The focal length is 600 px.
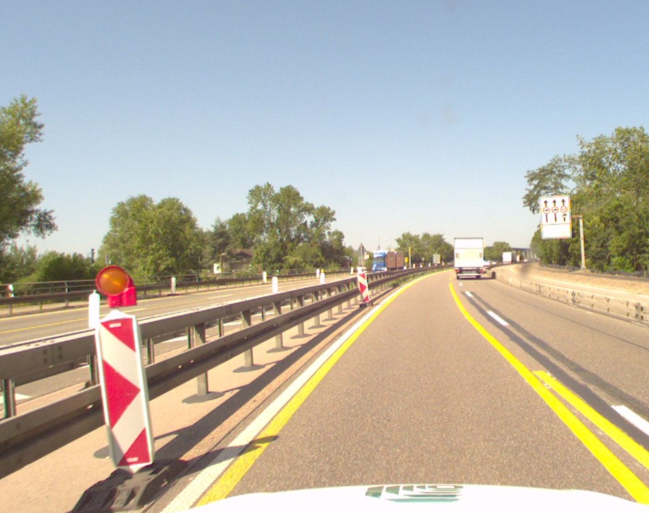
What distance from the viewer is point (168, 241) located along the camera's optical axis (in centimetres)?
5763

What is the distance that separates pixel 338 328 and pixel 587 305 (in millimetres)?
8146

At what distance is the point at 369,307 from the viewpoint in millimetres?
20757

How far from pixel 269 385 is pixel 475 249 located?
133 ft

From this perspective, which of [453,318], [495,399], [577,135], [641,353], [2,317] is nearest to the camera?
[495,399]

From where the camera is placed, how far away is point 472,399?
6.44 metres

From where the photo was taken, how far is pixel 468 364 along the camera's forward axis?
28.1 feet

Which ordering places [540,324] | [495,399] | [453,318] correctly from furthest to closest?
[453,318], [540,324], [495,399]

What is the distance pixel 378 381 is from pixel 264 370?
215cm

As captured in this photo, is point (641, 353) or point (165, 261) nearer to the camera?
point (641, 353)

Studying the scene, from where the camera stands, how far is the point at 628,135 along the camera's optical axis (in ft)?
187

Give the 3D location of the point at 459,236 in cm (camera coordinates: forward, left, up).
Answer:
(4645, -1100, 152)

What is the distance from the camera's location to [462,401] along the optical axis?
251 inches

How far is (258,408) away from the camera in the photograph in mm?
6494

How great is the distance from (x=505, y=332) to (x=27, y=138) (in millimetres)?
33214

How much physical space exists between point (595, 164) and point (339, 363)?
59.1 meters

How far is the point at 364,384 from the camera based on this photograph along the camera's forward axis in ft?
24.7

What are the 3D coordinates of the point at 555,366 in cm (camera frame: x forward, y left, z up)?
(804, -328, -152)

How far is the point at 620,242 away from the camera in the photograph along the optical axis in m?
46.1

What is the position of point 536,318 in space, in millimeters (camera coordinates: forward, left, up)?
(14891, -5556, -1583)

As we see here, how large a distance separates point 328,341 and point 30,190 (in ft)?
112

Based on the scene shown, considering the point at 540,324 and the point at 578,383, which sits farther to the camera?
the point at 540,324

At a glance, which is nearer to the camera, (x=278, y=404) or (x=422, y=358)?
(x=278, y=404)
